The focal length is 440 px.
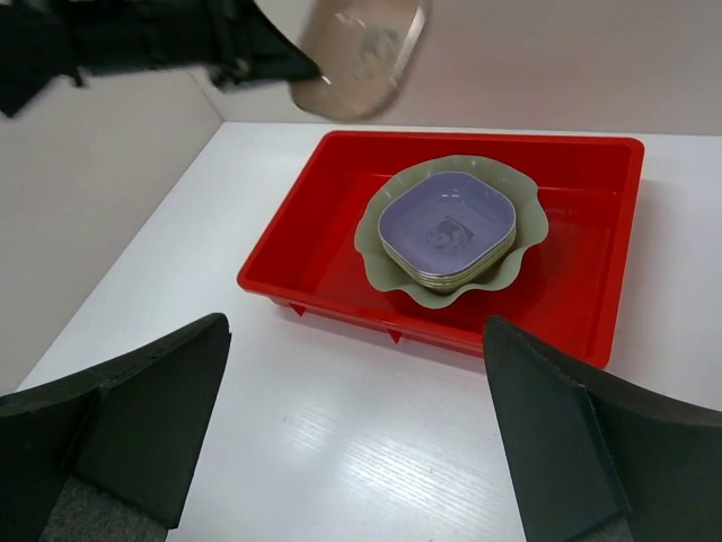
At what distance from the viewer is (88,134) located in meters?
0.74

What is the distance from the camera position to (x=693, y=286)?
462mm

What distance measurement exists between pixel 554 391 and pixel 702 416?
27 millimetres

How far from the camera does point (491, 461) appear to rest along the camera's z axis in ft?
1.41

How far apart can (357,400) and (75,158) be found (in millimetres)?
620

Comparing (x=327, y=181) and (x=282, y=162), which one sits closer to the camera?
(x=327, y=181)

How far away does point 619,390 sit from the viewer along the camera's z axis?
83mm

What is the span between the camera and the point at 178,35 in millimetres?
354

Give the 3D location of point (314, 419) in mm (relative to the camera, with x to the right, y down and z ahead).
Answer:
(-66, 176, 513)

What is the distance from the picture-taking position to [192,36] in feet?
1.18

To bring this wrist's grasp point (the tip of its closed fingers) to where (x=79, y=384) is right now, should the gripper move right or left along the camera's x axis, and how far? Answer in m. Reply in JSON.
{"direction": "left", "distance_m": 0.051}

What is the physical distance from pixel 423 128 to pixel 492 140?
20.4cm

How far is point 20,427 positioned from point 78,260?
0.84 meters

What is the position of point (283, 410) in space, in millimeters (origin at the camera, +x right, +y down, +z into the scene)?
(-105, 172, 533)

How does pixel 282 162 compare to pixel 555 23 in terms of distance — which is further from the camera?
pixel 282 162

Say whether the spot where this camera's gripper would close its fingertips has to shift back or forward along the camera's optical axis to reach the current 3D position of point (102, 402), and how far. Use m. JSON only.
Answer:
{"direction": "back", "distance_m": 0.069}

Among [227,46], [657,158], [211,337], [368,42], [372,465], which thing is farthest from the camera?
[657,158]

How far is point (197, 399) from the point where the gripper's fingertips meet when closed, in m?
0.05

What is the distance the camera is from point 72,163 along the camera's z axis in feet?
2.38

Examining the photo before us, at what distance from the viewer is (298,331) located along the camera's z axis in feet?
1.94

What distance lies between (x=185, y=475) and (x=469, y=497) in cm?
37.2

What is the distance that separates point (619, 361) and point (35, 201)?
0.84 metres

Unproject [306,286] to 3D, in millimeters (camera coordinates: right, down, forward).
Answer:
(-92, 26, 630)

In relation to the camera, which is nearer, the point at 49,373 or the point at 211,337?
the point at 211,337

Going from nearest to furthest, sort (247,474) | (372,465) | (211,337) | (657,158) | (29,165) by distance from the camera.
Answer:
(211,337), (372,465), (247,474), (657,158), (29,165)

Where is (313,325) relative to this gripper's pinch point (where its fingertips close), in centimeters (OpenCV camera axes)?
(-7.1, 5.8, 43.9)

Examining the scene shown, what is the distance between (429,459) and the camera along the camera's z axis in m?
0.45
